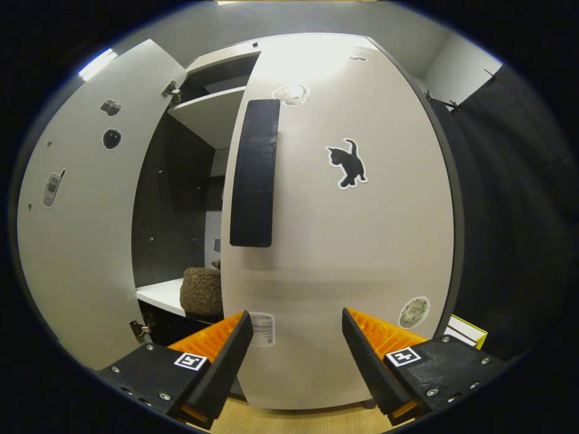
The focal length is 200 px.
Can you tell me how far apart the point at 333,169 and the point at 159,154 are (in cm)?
41.6

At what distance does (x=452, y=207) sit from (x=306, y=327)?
8.32 inches

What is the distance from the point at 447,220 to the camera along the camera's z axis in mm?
156

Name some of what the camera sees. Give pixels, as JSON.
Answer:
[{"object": "black handle", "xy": [254, 175]}, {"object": "yellow-edged box", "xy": [464, 331]}]

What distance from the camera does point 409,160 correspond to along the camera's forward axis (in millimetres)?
167

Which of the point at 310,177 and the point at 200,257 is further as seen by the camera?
the point at 200,257

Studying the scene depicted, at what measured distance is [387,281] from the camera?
15.4 centimetres

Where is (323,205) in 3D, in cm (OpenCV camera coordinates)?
(2.9, -1.2, 16.4)

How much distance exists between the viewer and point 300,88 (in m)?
0.183

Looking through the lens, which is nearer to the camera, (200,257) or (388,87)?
(388,87)

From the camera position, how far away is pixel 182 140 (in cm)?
43.6

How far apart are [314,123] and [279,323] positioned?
0.734 ft

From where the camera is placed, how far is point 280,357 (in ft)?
0.488

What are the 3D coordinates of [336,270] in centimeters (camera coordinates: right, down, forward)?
(4.0, 5.3, 15.7)

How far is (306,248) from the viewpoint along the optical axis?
0.161m

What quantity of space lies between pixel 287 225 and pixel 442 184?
6.97 inches

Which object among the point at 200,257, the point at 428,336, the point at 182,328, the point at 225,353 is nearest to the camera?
the point at 225,353

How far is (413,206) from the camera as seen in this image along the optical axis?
0.161 metres
